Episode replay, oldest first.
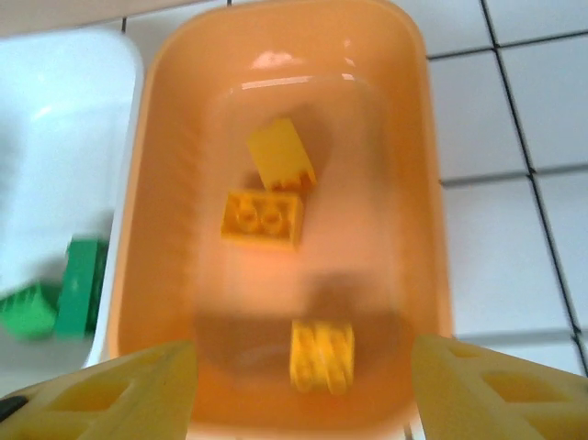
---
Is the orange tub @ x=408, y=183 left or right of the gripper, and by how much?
6.3cm right.
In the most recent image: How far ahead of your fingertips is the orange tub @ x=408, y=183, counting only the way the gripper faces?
Approx. 12.7cm.
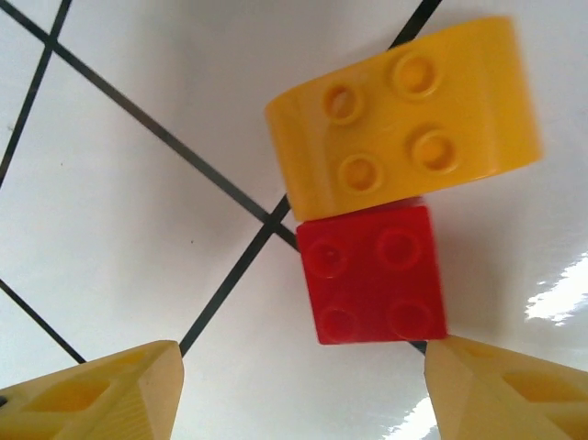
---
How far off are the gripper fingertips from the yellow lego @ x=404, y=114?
Approx. 6.4cm.
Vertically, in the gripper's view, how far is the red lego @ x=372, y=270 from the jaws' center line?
2.5cm up.
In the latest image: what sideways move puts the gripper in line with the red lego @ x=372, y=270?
1.6cm right.
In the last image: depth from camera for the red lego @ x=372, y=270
Approx. 8.3cm.
